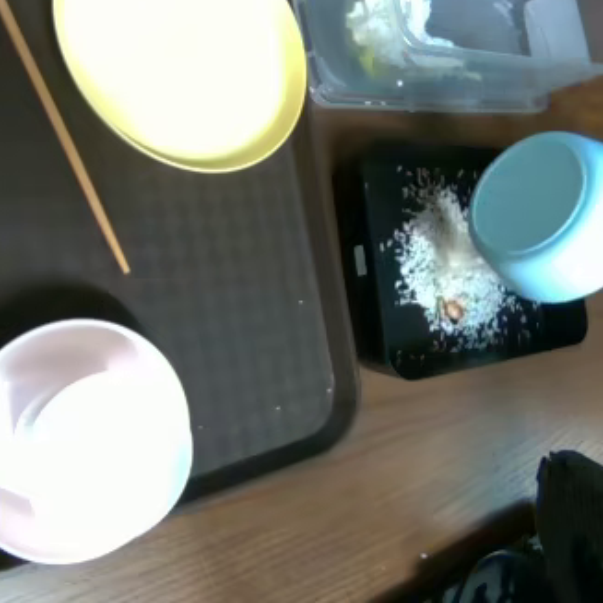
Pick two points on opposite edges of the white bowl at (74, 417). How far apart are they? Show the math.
Real size: about 12.2 cm
Edges: (31, 333), (122, 544)
Apparent size = sqrt((122 - 31)^2 + (544 - 333)^2) = 230 px
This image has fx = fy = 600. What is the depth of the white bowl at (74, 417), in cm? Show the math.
Depth = focal length * real size / apparent size = 600 * 12.2 / 230 = 31.8 cm
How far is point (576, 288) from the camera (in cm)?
38.8
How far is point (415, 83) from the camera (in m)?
0.502
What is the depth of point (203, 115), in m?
0.416
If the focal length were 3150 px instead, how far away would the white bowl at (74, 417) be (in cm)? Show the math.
Depth = focal length * real size / apparent size = 3150 * 12.2 / 230 = 167.1 cm
